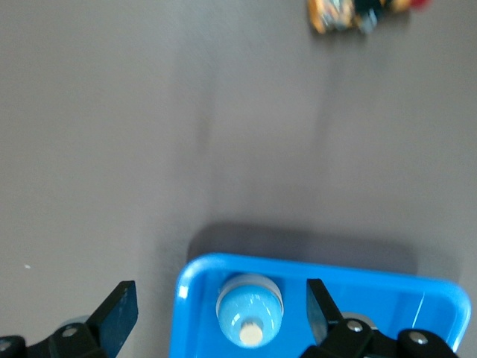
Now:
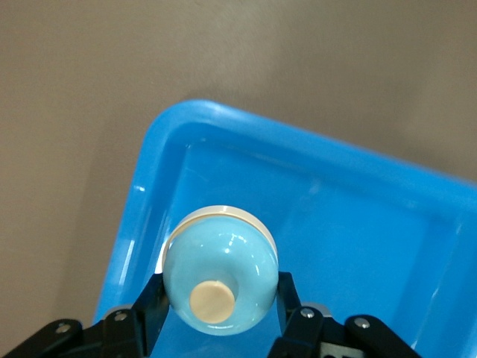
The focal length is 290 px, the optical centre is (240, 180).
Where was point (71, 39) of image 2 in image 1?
[101, 211]
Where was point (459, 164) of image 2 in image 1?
[419, 252]
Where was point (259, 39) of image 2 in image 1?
[248, 189]
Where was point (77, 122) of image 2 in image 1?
[120, 267]
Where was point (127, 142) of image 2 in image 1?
[159, 275]
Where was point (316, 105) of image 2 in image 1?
[301, 229]
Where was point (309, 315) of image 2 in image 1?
on the gripper
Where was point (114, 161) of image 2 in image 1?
[153, 289]
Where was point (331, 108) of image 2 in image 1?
[313, 229]
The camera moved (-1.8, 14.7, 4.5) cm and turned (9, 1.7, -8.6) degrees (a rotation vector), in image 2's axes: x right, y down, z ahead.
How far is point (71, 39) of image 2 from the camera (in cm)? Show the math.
Match in image 1: (101, 211)
Lens distortion: small
Without the rotation = (101, 211) rotated by (-9, -1.7, 8.6) degrees = (80, 236)
Disparity in y = 236 − 39 = 197 px
Pixels from centre = 236 − 180 = 56 px
Depth = (focal length × move down − pixels from centre × move ahead) ÷ disparity = (290 × 14.7 − 56 × 4.5) ÷ 197 = (4263 − 252) ÷ 197 = 4011 ÷ 197 = 20.4 cm
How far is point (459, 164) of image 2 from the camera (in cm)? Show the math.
Match in image 1: (419, 252)
Lens distortion: small
Without the rotation = (419, 252) rotated by (-9, -1.7, 8.6) degrees = (401, 328)
Disparity in y = 328 − 164 = 164 px
Pixels from centre = 328 − 180 = 148 px
Depth = (focal length × move down − pixels from centre × move ahead) ÷ disparity = (290 × 14.7 − 148 × 4.5) ÷ 164 = (4263 − 666) ÷ 164 = 3597 ÷ 164 = 21.9 cm
